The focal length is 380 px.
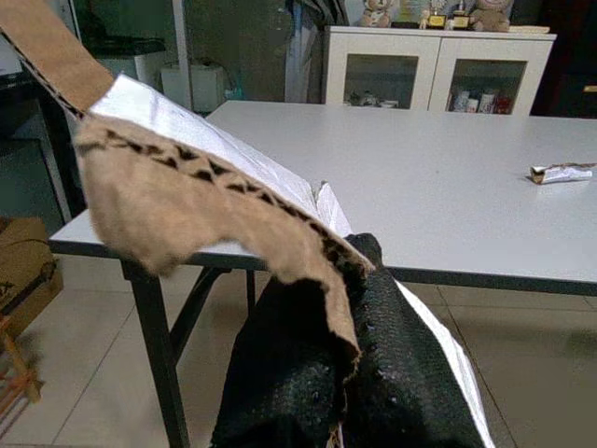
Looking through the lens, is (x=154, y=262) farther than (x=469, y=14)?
No

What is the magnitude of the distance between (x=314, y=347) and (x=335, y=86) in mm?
1281

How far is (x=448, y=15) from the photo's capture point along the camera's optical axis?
141.3 cm

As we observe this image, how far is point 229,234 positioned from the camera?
0.06 meters

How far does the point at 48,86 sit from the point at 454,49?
134.2 cm

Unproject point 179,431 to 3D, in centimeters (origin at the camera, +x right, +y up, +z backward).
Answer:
(-19.6, -34.6, -61.5)

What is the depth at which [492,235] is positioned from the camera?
0.41m

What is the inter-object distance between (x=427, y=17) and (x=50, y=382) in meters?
1.68

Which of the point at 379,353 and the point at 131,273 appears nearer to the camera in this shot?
the point at 379,353

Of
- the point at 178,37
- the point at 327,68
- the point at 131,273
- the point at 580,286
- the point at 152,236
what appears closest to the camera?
the point at 152,236

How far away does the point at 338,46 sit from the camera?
119.6cm

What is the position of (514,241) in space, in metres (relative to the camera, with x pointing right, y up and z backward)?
(0.229, -0.022, -0.399)

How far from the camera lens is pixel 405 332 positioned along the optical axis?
6.4 cm

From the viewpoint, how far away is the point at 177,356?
0.58 meters

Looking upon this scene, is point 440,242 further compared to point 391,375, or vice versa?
point 440,242

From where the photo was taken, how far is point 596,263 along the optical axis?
366 mm

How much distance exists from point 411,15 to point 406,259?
134.9 cm

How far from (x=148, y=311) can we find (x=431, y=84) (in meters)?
1.15

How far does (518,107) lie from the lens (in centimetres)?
127.7

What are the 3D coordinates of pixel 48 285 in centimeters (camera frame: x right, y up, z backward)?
(-83.4, -21.6, -124.6)

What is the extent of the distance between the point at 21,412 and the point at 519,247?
1.17 metres

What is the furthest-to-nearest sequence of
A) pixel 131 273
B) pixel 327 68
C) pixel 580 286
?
pixel 327 68 > pixel 131 273 > pixel 580 286

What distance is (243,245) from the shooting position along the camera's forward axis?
0.06 meters
